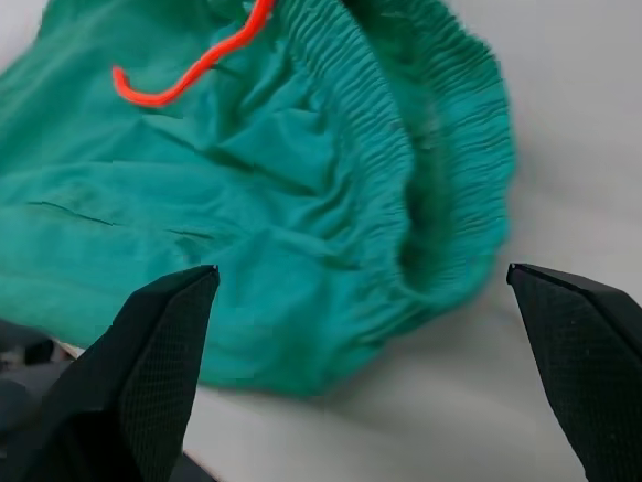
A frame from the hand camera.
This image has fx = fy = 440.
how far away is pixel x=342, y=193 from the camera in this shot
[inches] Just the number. 5.3
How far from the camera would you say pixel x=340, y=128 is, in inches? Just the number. 5.3
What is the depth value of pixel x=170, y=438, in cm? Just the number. 7.2
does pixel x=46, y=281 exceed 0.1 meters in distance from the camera Yes.
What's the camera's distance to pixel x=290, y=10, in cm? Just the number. 14.1
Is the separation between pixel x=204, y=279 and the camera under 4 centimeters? No.
